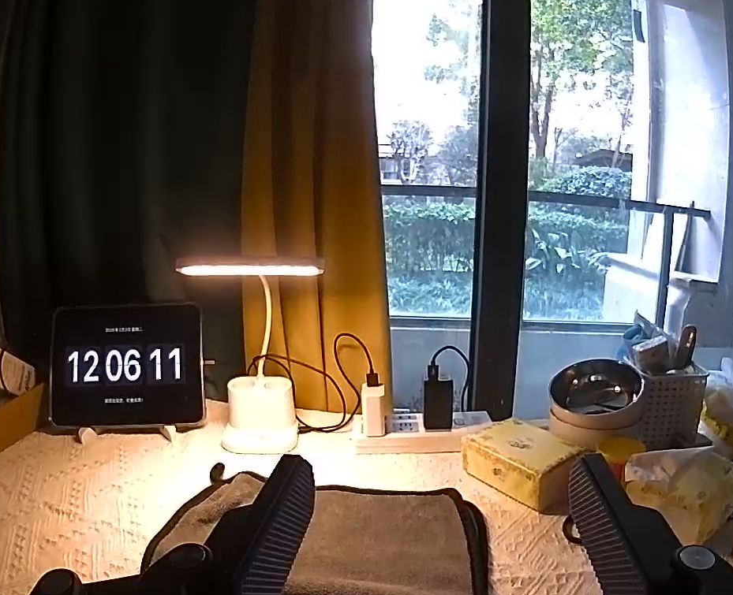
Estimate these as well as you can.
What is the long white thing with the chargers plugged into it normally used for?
Powering several devices from one outlet
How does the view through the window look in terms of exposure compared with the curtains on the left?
Much brighter, partly overexposed
depth from camera for point (x=720, y=177)
[feet]
roughly 6 feet
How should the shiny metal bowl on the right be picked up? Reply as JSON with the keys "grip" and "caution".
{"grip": "pinch the rim from above", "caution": "lift slowly and avoid knocking the basket beside it"}
